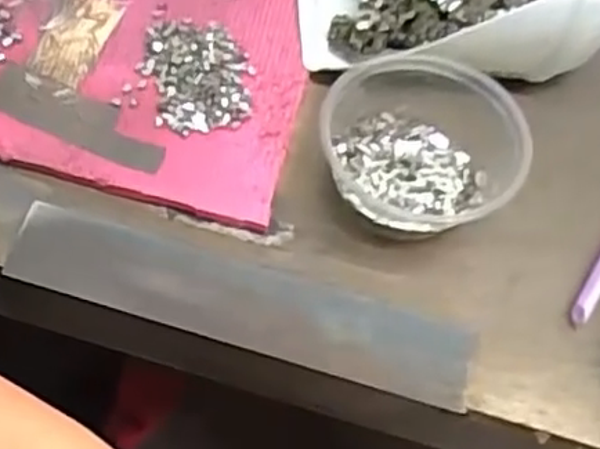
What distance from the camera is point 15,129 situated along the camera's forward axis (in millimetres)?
466

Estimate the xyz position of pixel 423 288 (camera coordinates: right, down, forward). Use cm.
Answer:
(6.5, 3.5, 46.4)

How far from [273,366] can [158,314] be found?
0.07m

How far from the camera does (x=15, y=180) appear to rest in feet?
1.52

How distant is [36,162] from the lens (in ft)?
1.52

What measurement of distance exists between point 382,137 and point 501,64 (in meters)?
0.09

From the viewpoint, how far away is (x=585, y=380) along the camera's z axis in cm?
45.3

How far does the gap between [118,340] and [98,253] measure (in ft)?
0.17

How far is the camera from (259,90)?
0.51m

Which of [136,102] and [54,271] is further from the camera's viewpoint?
[136,102]

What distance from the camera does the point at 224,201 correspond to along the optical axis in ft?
1.52

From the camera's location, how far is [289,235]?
0.47 meters

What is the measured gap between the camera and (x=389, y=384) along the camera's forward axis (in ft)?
1.40

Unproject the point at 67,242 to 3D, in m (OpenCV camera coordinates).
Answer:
(-0.126, 0.009, 0.443)

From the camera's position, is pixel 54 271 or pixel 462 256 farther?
pixel 462 256

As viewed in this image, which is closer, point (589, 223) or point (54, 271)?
point (54, 271)

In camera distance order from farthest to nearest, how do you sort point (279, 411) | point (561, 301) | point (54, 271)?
1. point (279, 411)
2. point (561, 301)
3. point (54, 271)

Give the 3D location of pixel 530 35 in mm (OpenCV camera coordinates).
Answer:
(125, -104, 505)

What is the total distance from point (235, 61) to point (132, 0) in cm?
8.0

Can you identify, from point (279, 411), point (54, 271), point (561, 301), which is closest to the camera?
point (54, 271)

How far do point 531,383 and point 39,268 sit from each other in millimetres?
263

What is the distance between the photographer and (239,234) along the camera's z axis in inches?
18.34

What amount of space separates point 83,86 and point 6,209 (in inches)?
3.50
